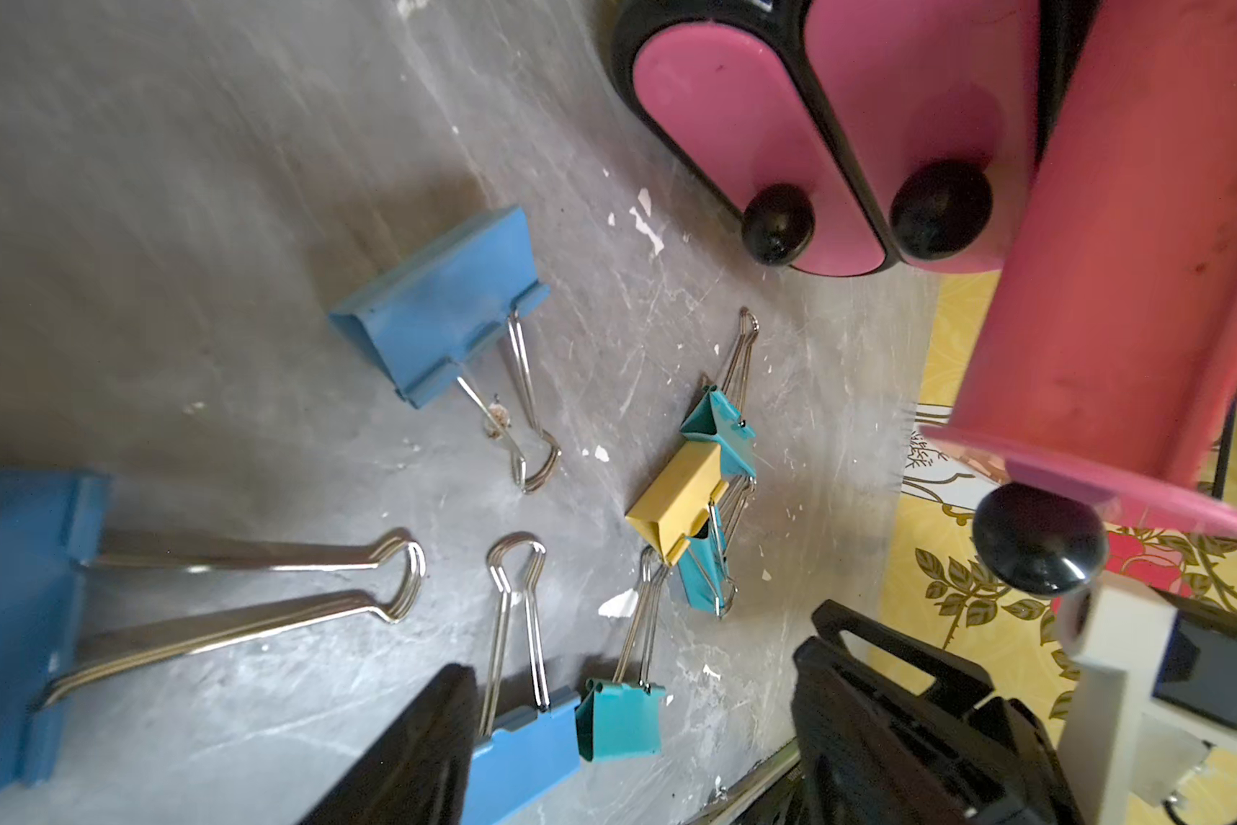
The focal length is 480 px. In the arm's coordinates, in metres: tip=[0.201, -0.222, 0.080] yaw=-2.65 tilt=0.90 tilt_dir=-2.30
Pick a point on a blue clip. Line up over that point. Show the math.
Blue clip: at (526, 758)
Spot straight below the gripper: (436, 569)
Offset right in the picture ≈ 0.016 m
Offset up in the picture ≈ -0.064 m
Picture right, in the arm's axes = (cos(yaw), sin(yaw)) = (cos(-2.65), sin(-2.65)) = (-0.882, -0.472)
Picture up, in the arm's axes = (-sin(yaw), cos(yaw)) = (0.472, -0.882)
Move = offset right × picture right + offset up × picture up = 0.016 × (-0.882, -0.472) + (-0.064) × (0.472, -0.882) = (-0.044, 0.049) m
Goal = tip + move = (0.201, -0.222) + (-0.044, 0.049) = (0.157, -0.173) m
Distance to move = √((-0.044)² + 0.049²) = 0.066 m
Lined up before the move (within 0.02 m)? 0.066 ≥ 0.02, so no
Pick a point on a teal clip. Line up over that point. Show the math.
Teal clip: at (617, 715)
Spot straight below the gripper: (436, 569)
Offset right in the picture ≈ 0.064 m
Offset up in the picture ≈ -0.082 m
Picture right, in the arm's axes = (cos(yaw), sin(yaw)) = (cos(-2.65), sin(-2.65)) = (-0.882, -0.472)
Picture up, in the arm's axes = (-sin(yaw), cos(yaw)) = (0.472, -0.882)
Move = offset right × picture right + offset up × picture up = 0.064 × (-0.882, -0.472) + (-0.082) × (0.472, -0.882) = (-0.095, 0.042) m
Goal = tip + move = (0.201, -0.222) + (-0.095, 0.042) = (0.106, -0.180) m
Distance to move = √((-0.095)² + 0.042²) = 0.104 m
Lined up before the move (within 0.02 m)? 0.104 ≥ 0.02, so no
